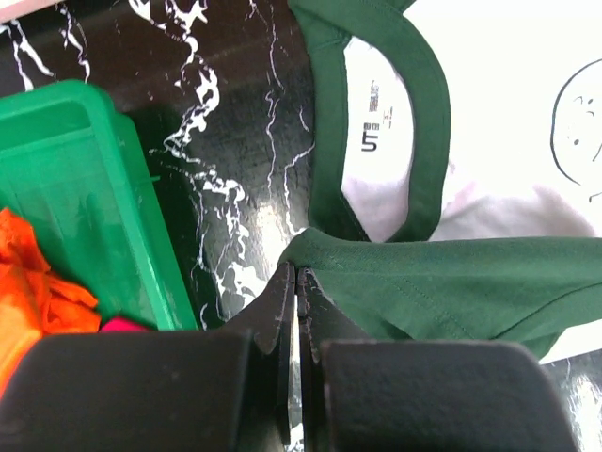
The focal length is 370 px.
The depth of the surface at column 198, row 224 is 28.1 centimeters.
The z-distance from the camera to the surface at column 532, row 216 is 26.1 centimeters.
Measured in 3D, the distance from the surface at column 8, row 189 to the surface at column 71, row 135 is 7.0 centimeters.
The surface at column 71, row 169 lies at a distance from the surface at column 198, row 224 of about 10.4 centimeters.
The surface at column 100, row 303 is at a depth of 29.5 centimeters.
The distance between the lens and the surface at column 71, row 169 is 27.6 centimeters.
Along the camera's viewing axis, the surface at column 8, row 189 is 28.1 centimeters out.
Looking through the camera, the surface at column 71, row 135 is about 26.8 centimeters away.
